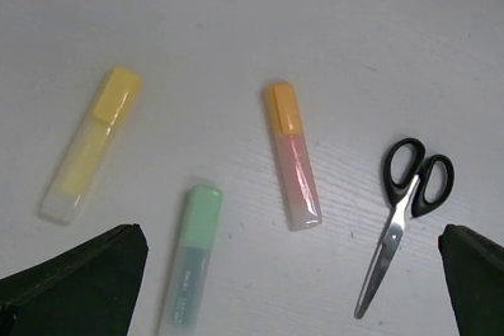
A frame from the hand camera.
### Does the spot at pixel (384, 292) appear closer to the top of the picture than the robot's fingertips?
no

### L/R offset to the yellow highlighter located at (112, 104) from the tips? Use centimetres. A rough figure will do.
left: 14 centimeters

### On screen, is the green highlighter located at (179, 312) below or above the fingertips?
below

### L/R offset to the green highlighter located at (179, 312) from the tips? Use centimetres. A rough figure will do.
left: 9 centimeters

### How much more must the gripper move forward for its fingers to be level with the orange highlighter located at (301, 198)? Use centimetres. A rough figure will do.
15 centimeters

